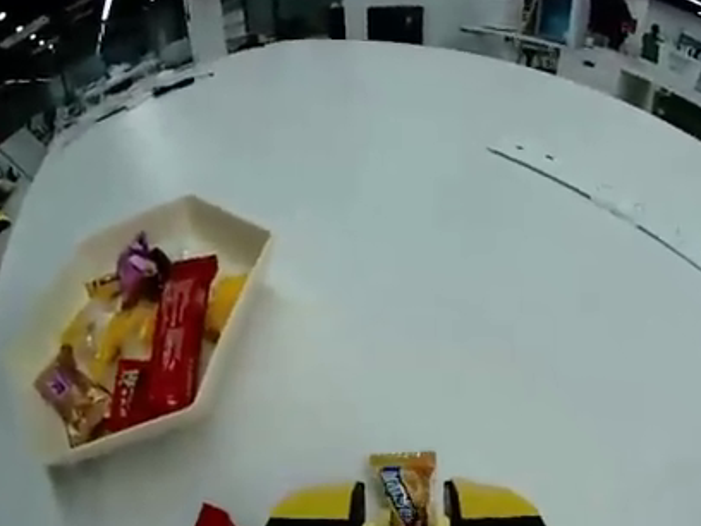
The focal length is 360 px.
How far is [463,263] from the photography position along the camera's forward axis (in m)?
0.229

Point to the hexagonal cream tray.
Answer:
(237, 272)

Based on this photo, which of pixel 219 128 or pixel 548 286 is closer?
pixel 548 286

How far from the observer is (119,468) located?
0.145 m

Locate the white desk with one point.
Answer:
(550, 332)

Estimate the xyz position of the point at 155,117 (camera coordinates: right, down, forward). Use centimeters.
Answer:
(-45.3, -34.6, 70.2)

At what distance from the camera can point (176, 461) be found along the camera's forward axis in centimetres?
14.8

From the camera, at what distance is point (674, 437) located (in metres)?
0.116

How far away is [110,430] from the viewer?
0.147 m

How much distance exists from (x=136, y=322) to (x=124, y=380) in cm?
4.4

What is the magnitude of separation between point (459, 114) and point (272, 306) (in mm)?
386

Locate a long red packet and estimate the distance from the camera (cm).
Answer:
(176, 332), 16.8 cm

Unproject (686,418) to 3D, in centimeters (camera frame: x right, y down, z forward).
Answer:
(18.3, 7.8, 12.1)

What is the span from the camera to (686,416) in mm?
122

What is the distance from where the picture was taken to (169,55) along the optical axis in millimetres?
4420

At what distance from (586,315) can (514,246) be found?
0.073m

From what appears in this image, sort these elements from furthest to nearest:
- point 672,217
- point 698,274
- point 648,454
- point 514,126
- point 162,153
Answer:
1. point 162,153
2. point 514,126
3. point 672,217
4. point 698,274
5. point 648,454

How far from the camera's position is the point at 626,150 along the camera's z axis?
38.4 cm

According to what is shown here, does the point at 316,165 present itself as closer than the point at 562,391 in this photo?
No

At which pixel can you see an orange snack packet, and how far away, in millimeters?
[404, 495], 116 millimeters

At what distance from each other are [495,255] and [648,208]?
0.684 feet
